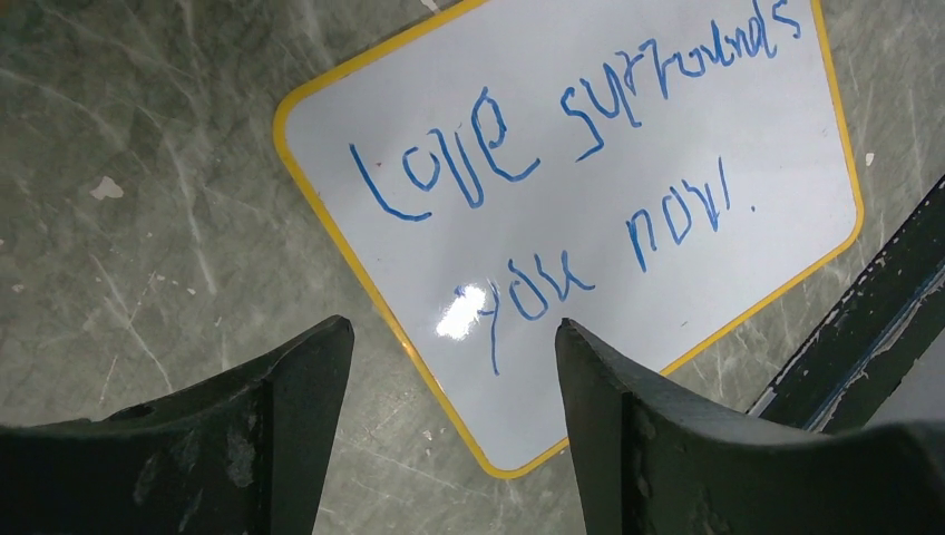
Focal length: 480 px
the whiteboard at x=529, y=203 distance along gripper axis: 5 inches
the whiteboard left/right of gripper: right
